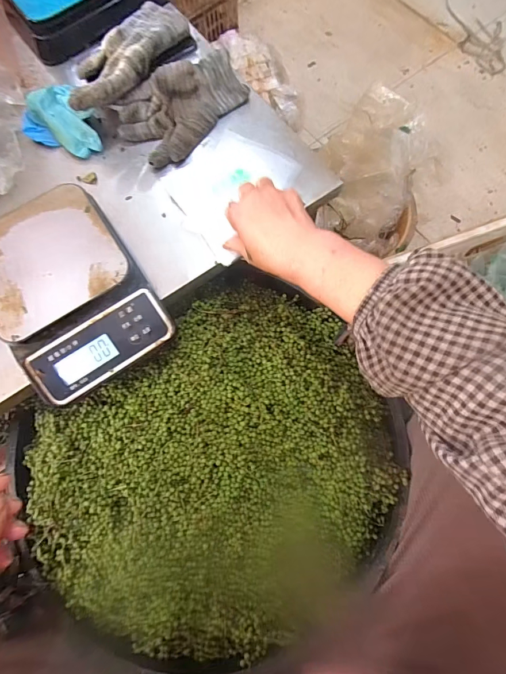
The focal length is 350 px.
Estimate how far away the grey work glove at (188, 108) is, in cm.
44.7
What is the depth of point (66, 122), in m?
0.43
